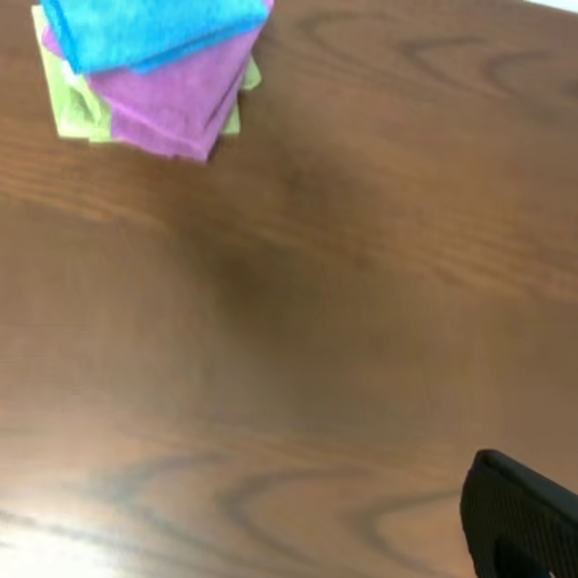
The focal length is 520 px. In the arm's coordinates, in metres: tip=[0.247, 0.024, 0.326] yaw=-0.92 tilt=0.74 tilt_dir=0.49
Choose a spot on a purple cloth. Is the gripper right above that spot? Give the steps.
Purple cloth: pixel (170, 101)
Where the gripper would land: (156, 442)
Offset right in the picture: about -0.002 m
Offset up in the picture: about 0.257 m
Picture right, in the arm's axes = (cos(yaw), sin(yaw)) = (cos(-0.92), sin(-0.92)) = (0.606, -0.796)
Picture up, in the arm's axes = (-sin(yaw), cos(yaw)) = (0.796, 0.606)
Move = offset right * picture right + offset up * picture up = -0.002 * (0.606, -0.796) + 0.257 * (0.796, 0.606) = (0.203, 0.157) m
Target = tip + move = (0.247, 0.024) + (0.203, 0.157) = (0.450, 0.181) m
Distance to move = sqrt(0.203^2 + 0.157^2) = 0.257 m
Lined up (within 0.02 m)? 0.257 >= 0.02, so no
